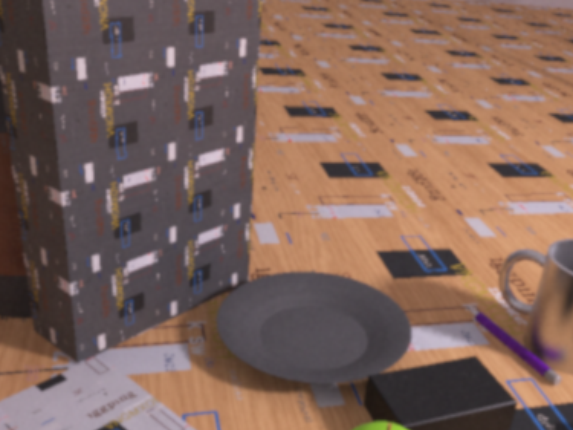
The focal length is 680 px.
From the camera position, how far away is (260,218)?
0.766 m

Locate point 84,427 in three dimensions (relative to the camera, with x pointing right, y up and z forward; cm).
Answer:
(-13.3, -14.1, 46.0)

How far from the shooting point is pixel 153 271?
0.544 meters

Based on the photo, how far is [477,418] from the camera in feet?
1.492

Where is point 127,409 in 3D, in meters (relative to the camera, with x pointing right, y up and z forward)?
(-0.109, -0.134, 0.477)

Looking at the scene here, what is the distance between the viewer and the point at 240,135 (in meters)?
0.565

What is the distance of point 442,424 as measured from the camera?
445mm

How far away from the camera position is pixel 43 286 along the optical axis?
0.518 meters

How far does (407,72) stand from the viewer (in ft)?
4.769

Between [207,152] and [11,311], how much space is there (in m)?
0.202

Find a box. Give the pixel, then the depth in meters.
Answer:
(442,401), 0.457 meters

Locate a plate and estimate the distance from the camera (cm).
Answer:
[314, 326], 57.4 cm

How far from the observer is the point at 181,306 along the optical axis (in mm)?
582
